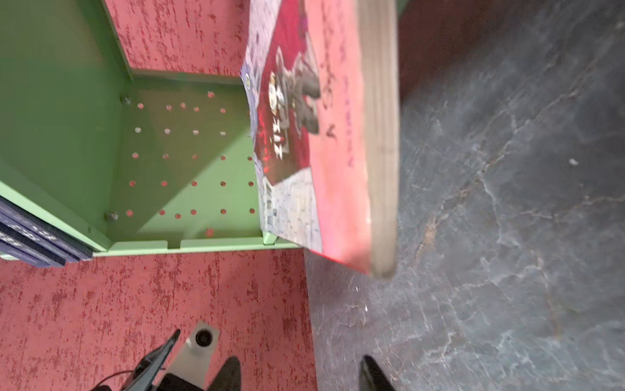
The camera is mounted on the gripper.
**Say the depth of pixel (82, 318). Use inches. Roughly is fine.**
20 inches, roughly.

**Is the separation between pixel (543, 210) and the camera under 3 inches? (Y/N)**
N

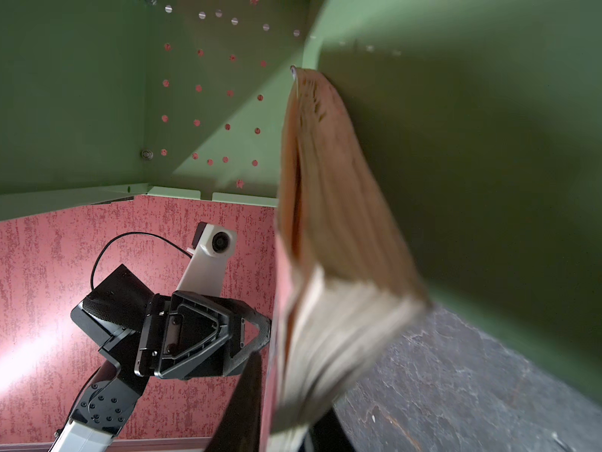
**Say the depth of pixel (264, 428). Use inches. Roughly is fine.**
3 inches, roughly.

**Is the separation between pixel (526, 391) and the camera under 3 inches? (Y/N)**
N

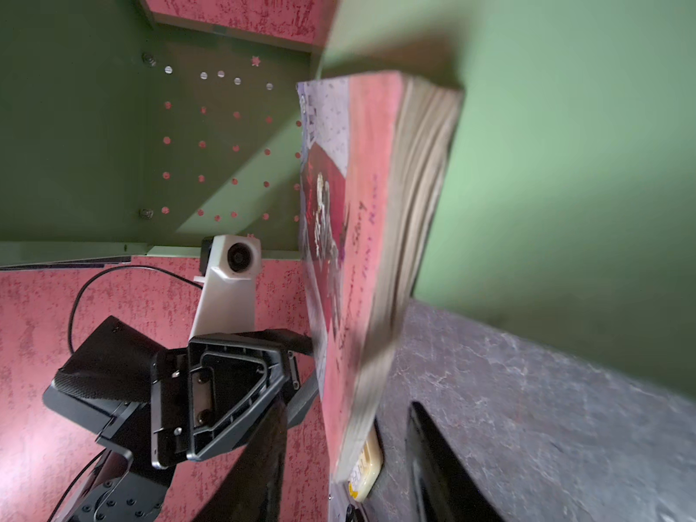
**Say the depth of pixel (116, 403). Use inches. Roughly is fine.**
9 inches, roughly.

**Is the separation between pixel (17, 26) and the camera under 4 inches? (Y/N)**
N

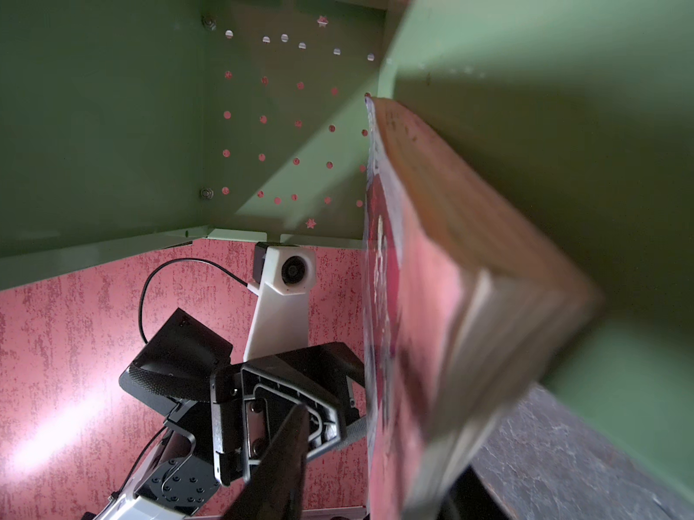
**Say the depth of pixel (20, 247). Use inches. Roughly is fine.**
4 inches, roughly.

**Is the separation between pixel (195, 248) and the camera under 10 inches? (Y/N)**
N

